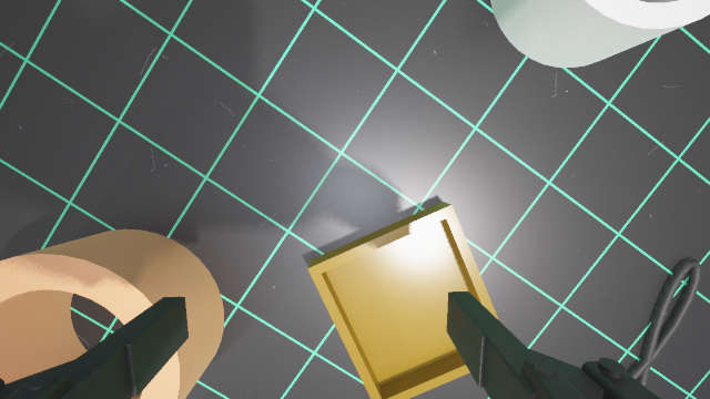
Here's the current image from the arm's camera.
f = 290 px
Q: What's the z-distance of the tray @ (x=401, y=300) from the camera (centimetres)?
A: 17.7 cm
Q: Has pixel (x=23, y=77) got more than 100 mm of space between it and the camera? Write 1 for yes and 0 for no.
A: 1
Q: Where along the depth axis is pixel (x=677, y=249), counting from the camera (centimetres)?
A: 18.2 cm
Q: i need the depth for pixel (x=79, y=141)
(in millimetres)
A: 164 mm
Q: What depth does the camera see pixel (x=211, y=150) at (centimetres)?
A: 16.6 cm
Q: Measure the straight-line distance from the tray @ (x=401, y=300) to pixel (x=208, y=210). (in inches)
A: 5.0 in
